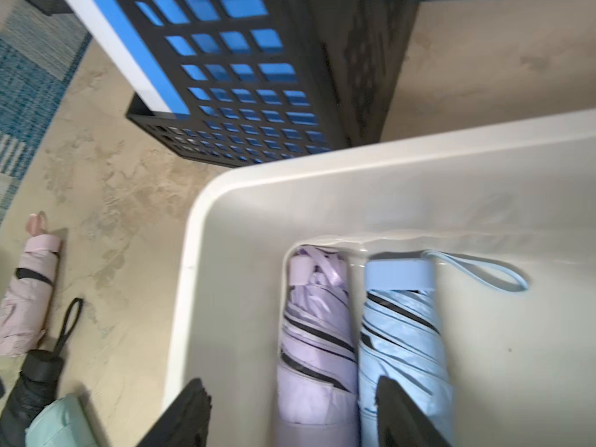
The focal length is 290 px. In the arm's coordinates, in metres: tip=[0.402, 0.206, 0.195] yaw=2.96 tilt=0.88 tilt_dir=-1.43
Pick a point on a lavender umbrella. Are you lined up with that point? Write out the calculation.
Lavender umbrella: at (317, 431)
Where the gripper would land if it went straight down: (359, 370)
Offset right in the image ≈ -0.030 m
Offset up in the image ≈ -0.037 m
Image right, in the arm's axes = (cos(yaw), sin(yaw)) = (cos(2.96), sin(2.96)) = (-0.984, 0.181)
Image up, in the arm's axes = (-sin(yaw), cos(yaw)) = (-0.181, -0.984)
Move = offset right × image right + offset up × image up = -0.030 × (-0.984, 0.181) + (-0.037) × (-0.181, -0.984) = (0.036, 0.031) m
New position = tip + move = (0.402, 0.206) + (0.036, 0.031) = (0.438, 0.237) m
Length of the move = √(0.036² + 0.031²) = 0.048 m
Lined up (within 0.02 m)? 0.048 ≥ 0.02, so no
